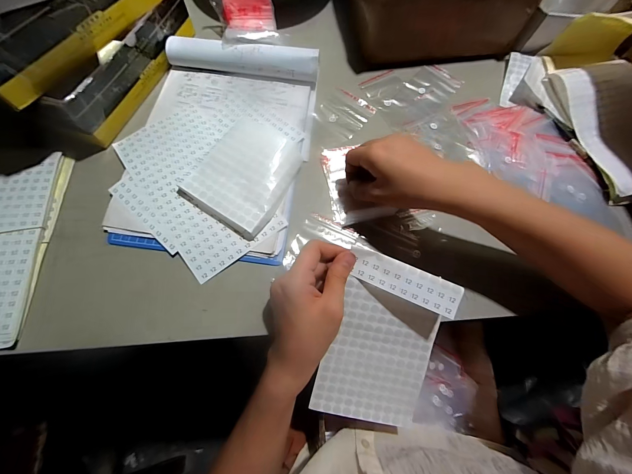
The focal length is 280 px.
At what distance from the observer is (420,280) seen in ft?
0.955

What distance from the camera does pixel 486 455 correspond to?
30.2 cm

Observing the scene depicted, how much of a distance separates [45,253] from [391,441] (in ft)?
1.542

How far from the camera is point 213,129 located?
38.7 cm

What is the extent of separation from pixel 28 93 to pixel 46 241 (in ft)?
0.529

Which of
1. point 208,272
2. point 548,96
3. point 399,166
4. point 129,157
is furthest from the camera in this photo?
point 548,96

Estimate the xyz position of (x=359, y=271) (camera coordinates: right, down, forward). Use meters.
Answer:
(0.046, 0.036, 0.297)

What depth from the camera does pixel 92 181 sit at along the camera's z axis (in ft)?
1.198

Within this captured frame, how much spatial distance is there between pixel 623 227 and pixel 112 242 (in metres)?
0.649

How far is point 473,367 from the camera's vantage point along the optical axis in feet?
1.376

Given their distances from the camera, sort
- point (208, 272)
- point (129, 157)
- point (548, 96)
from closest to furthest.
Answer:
point (208, 272)
point (129, 157)
point (548, 96)

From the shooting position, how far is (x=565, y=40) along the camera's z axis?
439 mm

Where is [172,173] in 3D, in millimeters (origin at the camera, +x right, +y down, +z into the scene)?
(-185, -82, 362)

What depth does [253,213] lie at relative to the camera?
1.089 feet

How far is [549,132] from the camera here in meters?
0.405

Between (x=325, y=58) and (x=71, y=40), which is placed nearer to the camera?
(x=71, y=40)

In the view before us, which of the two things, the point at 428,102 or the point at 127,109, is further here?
the point at 428,102

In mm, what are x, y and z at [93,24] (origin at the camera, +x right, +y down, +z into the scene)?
(-252, -240, 317)

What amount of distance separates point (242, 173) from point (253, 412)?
0.265 meters

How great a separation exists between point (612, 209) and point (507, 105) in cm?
20.3

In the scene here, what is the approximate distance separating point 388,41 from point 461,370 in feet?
1.680

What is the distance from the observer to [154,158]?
0.368 metres

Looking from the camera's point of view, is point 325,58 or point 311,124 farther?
point 325,58
